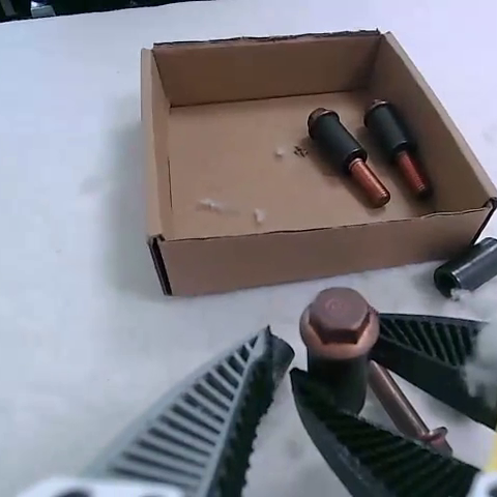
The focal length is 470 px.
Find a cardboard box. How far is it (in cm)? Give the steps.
Pixel: (310, 260)
Edges: (147, 171), (471, 149)
Apparent size = √((471 - 147)² + (171 - 149)²) = 325 px
Actual size ≈ 15.5 cm
Depth = focal length × actual size / apparent size = 470 × 15.5 / 325 = 22.4 cm
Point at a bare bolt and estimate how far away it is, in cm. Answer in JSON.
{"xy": [403, 405], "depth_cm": 18.1}
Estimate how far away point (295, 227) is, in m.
0.243
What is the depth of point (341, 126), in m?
0.272
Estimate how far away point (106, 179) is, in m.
0.267
